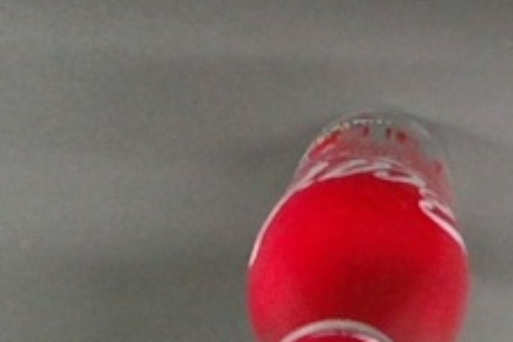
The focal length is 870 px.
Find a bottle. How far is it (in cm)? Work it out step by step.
Position in the image: (356, 262)
Edge pixels: (253, 325), (458, 331)
Size in the image = √((458 − 253)² + (331 − 325)²) = 205 px
Real size ≈ 4.5 cm
Distance = focal length × real size / size in the image = 870 × 4.5 / 205 = 19.1 cm
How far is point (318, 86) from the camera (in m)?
0.30
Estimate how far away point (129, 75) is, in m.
0.30
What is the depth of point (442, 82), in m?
0.30
